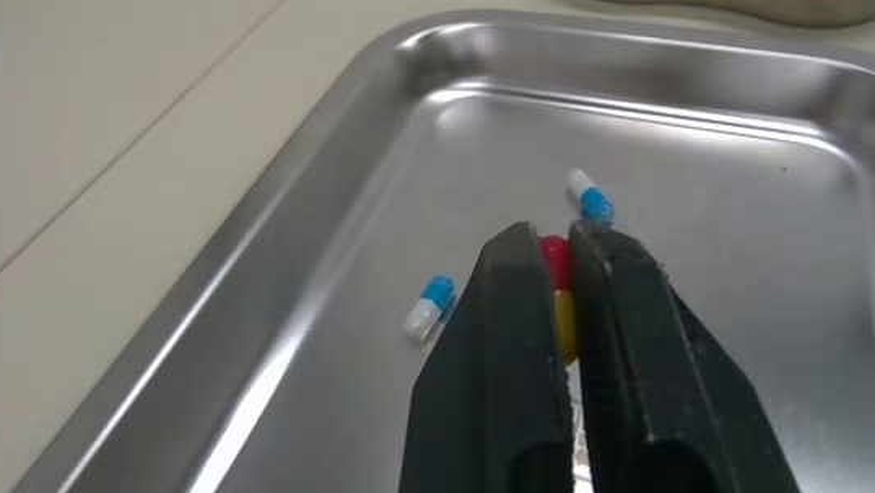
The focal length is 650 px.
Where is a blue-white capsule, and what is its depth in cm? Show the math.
Location: (435, 303)
Edges: (412, 337), (452, 278)
Apparent size = sqrt((452 - 412)^2 + (337 - 278)^2) = 71 px
Actual size ≈ 2.1 cm
Distance = focal length * actual size / apparent size = 650 * 2.1 / 71 = 19.2 cm
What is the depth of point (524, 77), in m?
0.254
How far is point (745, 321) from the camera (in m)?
0.175
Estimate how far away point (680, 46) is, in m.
0.236
